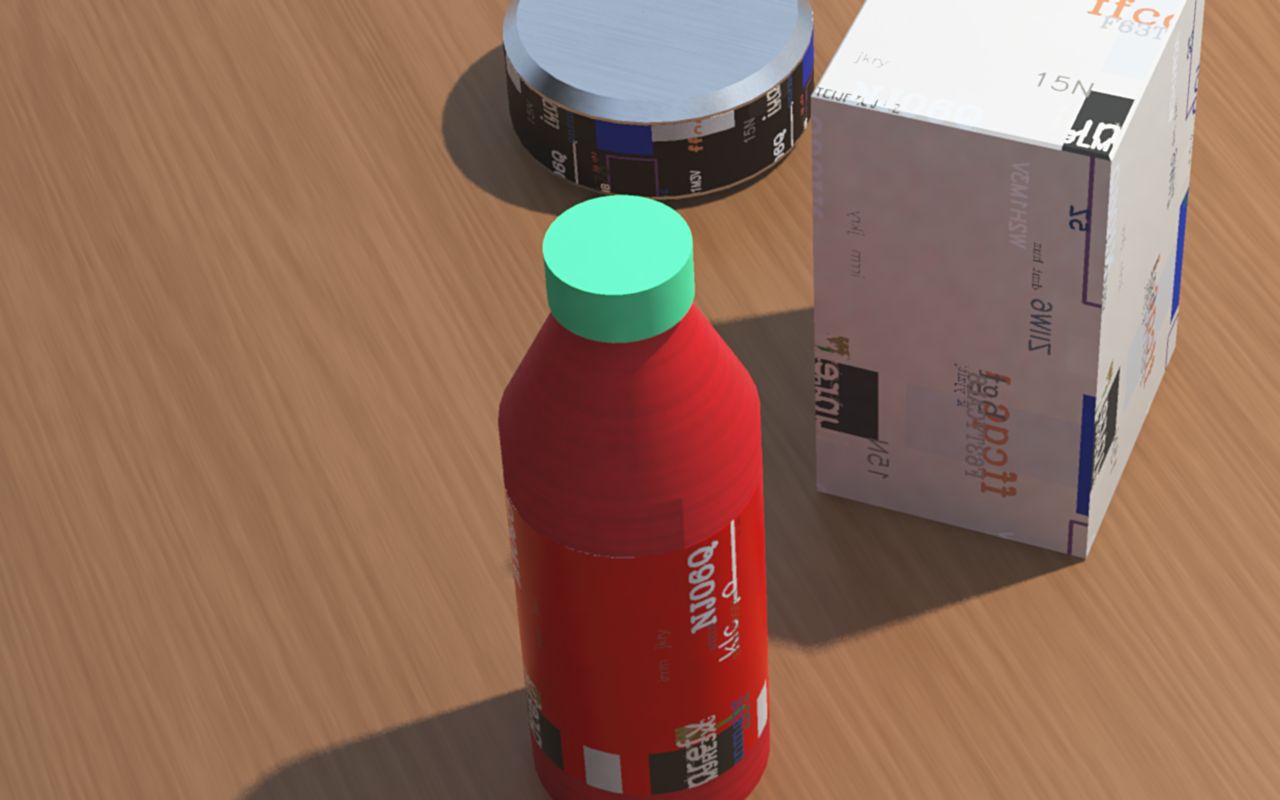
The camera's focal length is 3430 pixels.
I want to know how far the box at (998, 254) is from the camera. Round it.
about 0.77 m

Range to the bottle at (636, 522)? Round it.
about 0.70 m

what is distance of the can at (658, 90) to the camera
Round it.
about 0.91 m

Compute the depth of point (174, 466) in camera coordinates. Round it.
about 0.87 m

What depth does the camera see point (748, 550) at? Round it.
about 0.73 m

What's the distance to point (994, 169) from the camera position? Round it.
about 0.76 m

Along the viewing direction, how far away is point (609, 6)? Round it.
about 0.94 m

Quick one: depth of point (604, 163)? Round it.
about 0.92 m

